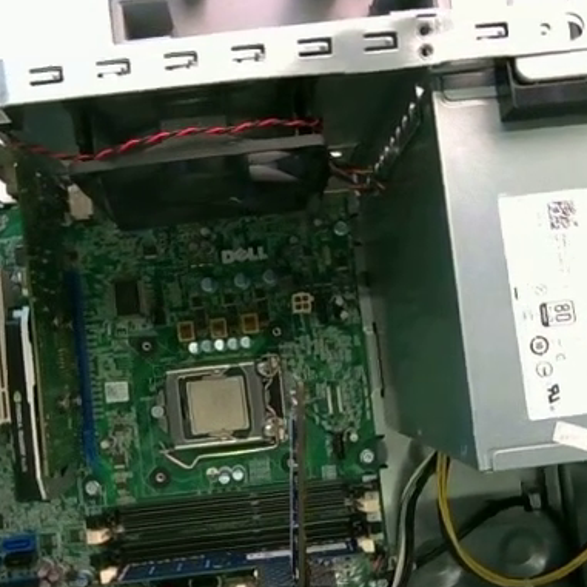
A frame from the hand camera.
The square processor socket at column 219, row 405 has a width of 4.5 centimetres.
The blue strip at column 88, row 429 appears at a camera distance of 33.8 centimetres.
The length of the square processor socket at column 219, row 405 is about 6.5 centimetres.
The photo places the green motherboard at a depth of 35.0 centimetres.
